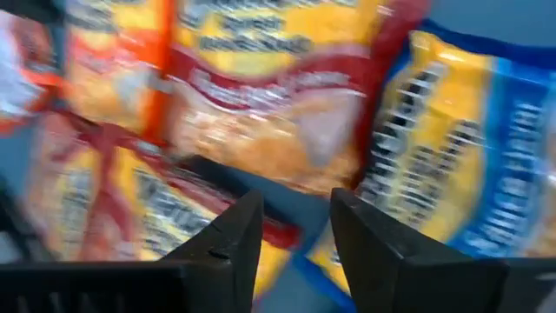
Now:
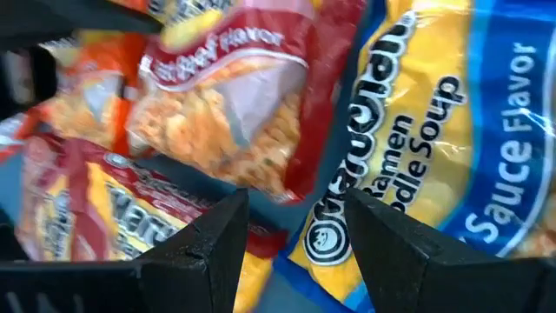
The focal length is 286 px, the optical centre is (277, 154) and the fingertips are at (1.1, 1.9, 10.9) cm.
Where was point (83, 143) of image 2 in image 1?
[116, 129]
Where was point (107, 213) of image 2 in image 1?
[133, 195]
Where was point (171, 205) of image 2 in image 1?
[198, 194]
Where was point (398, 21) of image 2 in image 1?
[427, 68]
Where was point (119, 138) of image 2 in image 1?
[150, 127]
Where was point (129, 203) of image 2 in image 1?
[156, 188]
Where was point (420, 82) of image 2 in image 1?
[442, 122]
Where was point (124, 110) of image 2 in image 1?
[158, 103]
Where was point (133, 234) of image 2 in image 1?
[159, 216]
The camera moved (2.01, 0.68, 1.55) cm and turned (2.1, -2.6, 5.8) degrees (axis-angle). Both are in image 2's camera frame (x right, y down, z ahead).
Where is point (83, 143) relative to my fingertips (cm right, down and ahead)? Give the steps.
In image 1: (116, 129)
Lens distortion: small
Without the rotation = (116, 129) rotated by (-2.1, 2.6, -5.8) degrees = (132, 155)
Parallax in x = 132 - 83 = 49 px
Pixels from centre = 132 - 277 = -145 px
Depth = (focal length · move right - pixels from centre · move ahead) / parallax = (286 · 2.01 - (-145) · 1.55) / 49 = (574.86 - (-224.75)) / 49 = 799.61 / 49 = 16.3 cm
Right of the camera ≈ -11.2 cm
Down from the camera ≈ -0.7 cm
From the fingertips = (right, down, depth) - fingertips = (-11.2, -0.7, 16.3) - (1.1, 1.9, 10.9) = (-12.3, -2.6, 5.4) cm
If I closed now, would that point be between the fingertips? no
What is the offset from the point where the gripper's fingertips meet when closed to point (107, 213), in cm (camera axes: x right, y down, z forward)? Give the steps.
In image 1: (133, 195)
Lens distortion: small
Without the rotation = (133, 195) rotated by (-2.1, 2.6, -5.8) degrees = (153, 218)
Parallax in x = 153 - 107 = 46 px
Pixels from centre = 153 - 277 = -124 px
Depth = (focal length · move right - pixels from centre · move ahead) / parallax = (286 · 2.01 - (-124) · 1.55) / 46 = (574.86 - (-192.2)) / 46 = 767.06 / 46 = 16.7 cm
Right of the camera ≈ -10.1 cm
Down from the camera ≈ 3.5 cm
From the fingertips = (right, down, depth) - fingertips = (-10.1, 3.5, 16.7) - (1.1, 1.9, 10.9) = (-11.2, 1.6, 5.8) cm
If I closed now, would that point be between the fingertips? no
